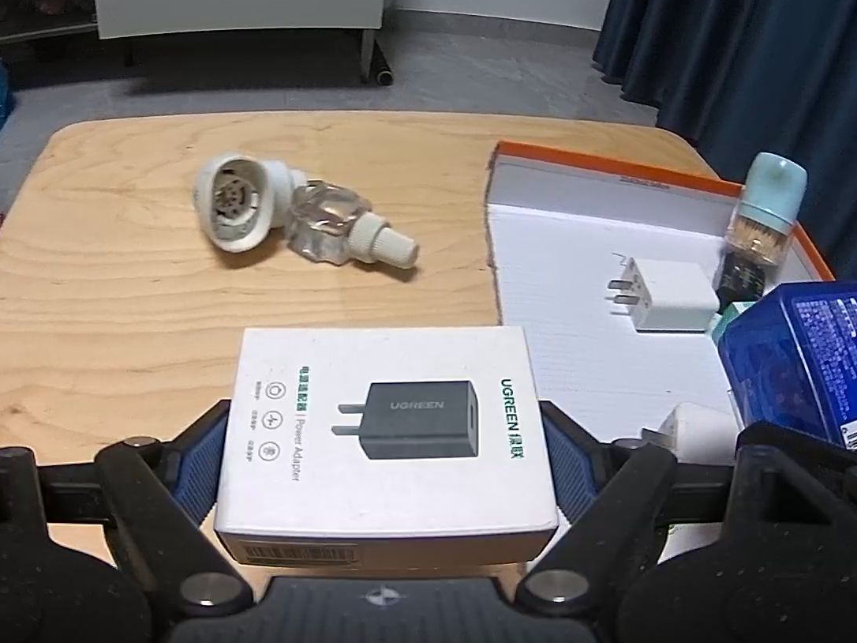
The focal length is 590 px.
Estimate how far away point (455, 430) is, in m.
0.125
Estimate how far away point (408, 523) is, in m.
0.111
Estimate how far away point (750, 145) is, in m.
1.098
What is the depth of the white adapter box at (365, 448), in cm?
12.9
